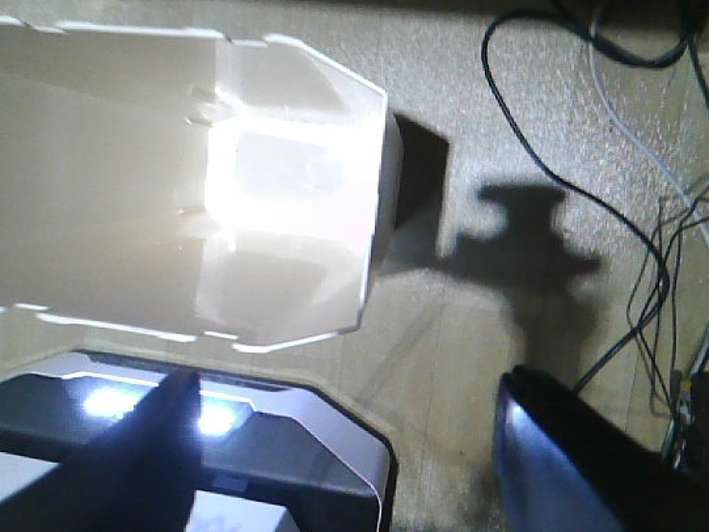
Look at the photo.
(1) the depth at the surface at (275, 173) (cm)? A rough figure will do. Say it as you would aloud.
Solution: Eighty-one centimetres.
(2) How far is the surface at (211, 136) to the surface at (396, 283) (cm)? A rough figure will do. Say it as you would aloud.
Solution: Thirty-one centimetres.
(3) How long would a straight line from the surface at (119, 109) to the surface at (275, 173) be (cm)? A rough figure will do. Say it as you would aloud.
Solution: Twenty-nine centimetres.
(4) what is distance of the surface at (426, 367) to the camera
(Unit: cm) A rough figure will do. Say it as you would aloud.
Solution: Eighty-nine centimetres.
